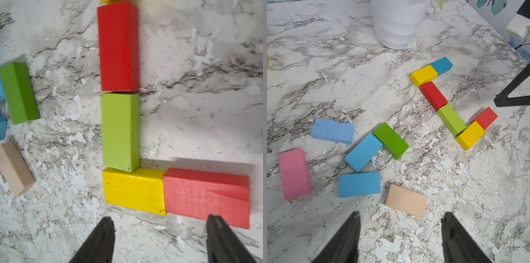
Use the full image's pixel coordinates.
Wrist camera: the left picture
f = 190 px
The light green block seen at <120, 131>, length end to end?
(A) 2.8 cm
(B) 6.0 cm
(B) 6.0 cm
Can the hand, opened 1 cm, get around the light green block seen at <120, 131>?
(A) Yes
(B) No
(B) No
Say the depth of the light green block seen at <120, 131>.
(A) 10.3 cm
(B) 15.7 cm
(B) 15.7 cm
